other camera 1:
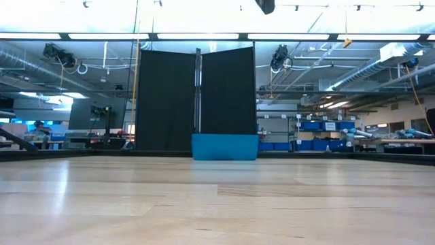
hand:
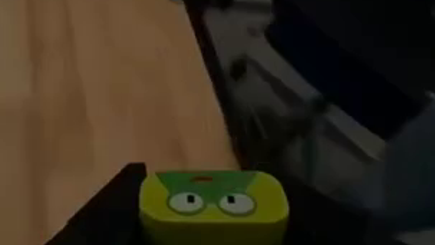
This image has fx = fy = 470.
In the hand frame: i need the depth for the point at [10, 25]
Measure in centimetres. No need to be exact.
47
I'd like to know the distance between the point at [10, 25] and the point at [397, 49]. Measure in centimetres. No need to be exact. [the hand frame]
94
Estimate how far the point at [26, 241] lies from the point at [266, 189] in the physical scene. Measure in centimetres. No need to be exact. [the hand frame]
33
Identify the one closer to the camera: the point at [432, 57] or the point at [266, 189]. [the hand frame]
point at [266, 189]
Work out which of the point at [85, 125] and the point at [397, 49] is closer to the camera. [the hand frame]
point at [85, 125]
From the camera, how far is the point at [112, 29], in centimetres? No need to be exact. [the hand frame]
52
